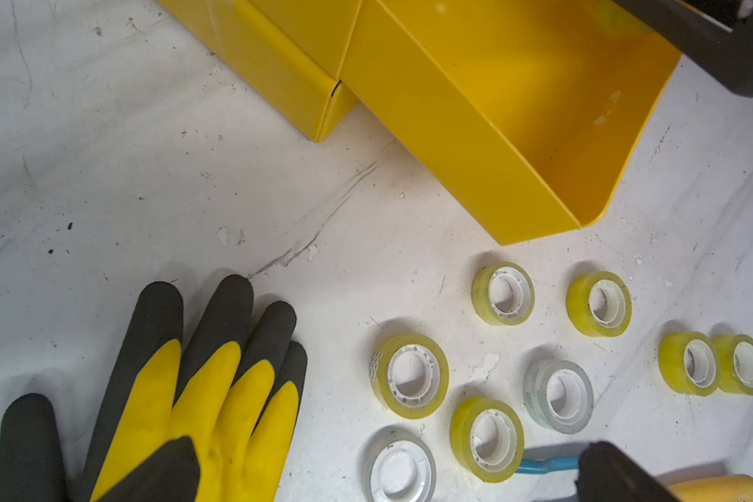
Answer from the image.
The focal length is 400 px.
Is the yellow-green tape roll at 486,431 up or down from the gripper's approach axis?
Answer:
Down
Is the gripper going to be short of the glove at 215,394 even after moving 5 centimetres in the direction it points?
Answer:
Yes
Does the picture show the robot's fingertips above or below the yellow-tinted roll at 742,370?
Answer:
Below
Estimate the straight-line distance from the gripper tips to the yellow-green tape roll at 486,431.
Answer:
20.8 centimetres
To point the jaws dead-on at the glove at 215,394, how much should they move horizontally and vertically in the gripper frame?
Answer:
Left by 9.2 centimetres, down by 7.3 centimetres
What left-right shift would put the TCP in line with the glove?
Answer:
Left by 9.2 centimetres
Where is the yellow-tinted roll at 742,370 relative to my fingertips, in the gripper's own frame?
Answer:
Right by 31.3 centimetres, down by 17.1 centimetres, forward by 20.5 centimetres
